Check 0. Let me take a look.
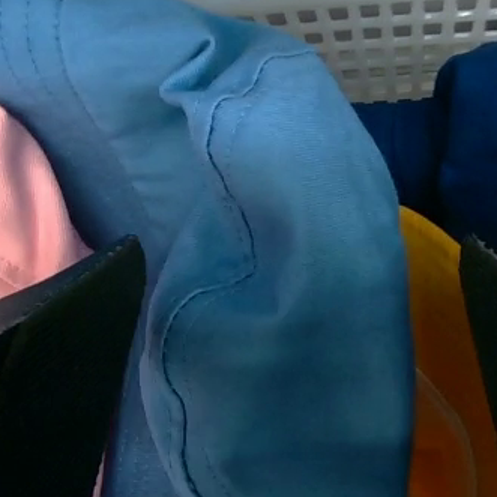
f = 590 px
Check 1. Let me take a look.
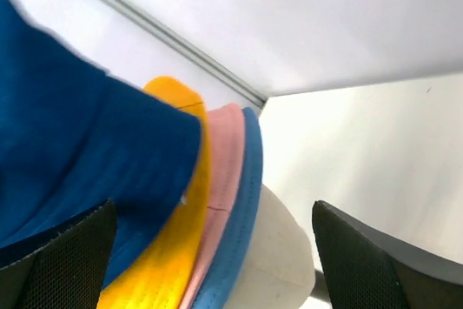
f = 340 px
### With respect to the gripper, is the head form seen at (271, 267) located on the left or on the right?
Right.

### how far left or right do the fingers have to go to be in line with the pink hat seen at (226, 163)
Right by 0.6 cm.

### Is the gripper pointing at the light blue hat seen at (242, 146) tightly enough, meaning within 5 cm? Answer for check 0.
Yes.

